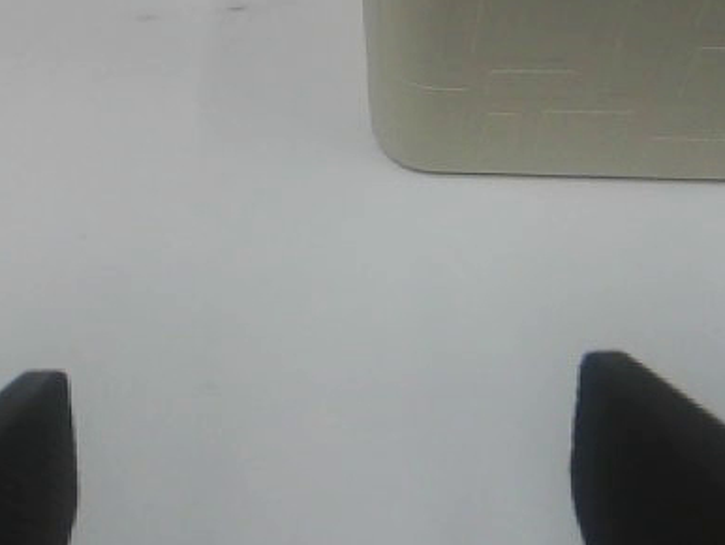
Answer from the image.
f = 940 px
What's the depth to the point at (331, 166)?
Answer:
The z-distance from the camera to the point at (331, 166) is 46.6 cm.
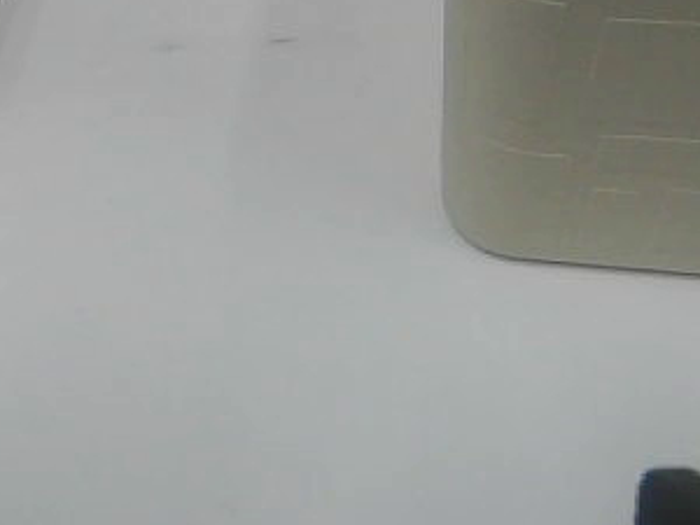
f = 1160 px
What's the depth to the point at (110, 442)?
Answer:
The z-distance from the camera to the point at (110, 442) is 41.0 cm.
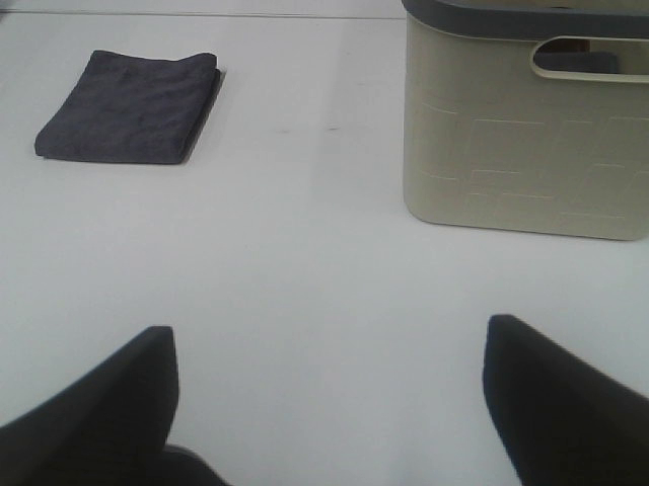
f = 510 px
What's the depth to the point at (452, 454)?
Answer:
The z-distance from the camera to the point at (452, 454) is 33.9 cm.
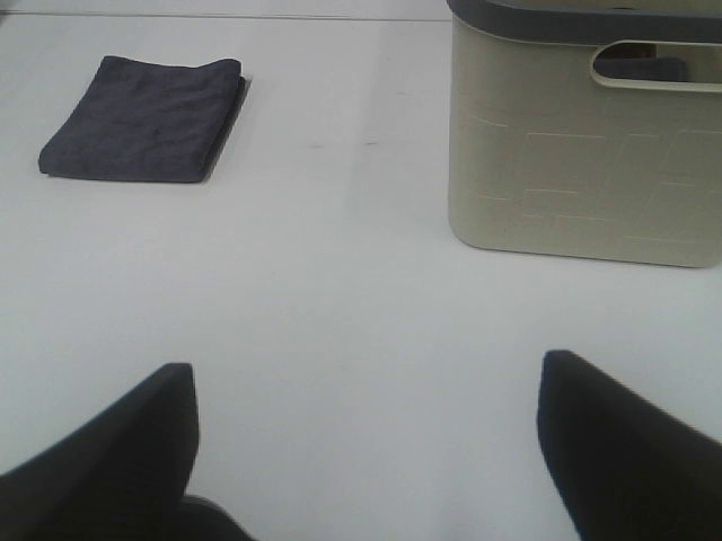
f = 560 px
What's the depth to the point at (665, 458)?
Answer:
The z-distance from the camera to the point at (665, 458) is 7.7 cm.
